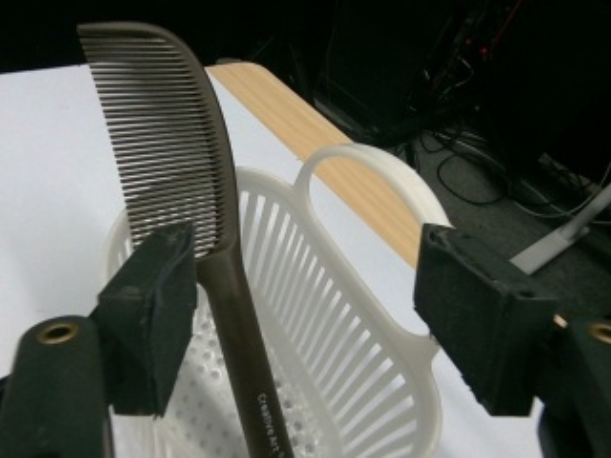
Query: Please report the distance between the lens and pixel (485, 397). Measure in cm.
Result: Estimated at 7.8 cm.
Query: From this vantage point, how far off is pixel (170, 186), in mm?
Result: Approximately 166 mm.
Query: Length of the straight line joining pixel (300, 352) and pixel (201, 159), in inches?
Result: ~4.5 in
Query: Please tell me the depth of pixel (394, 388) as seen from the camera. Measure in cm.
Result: Roughly 16.2 cm.
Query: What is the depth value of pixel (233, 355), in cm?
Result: I'd say 15.7 cm.
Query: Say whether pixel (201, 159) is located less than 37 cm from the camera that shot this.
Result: Yes.
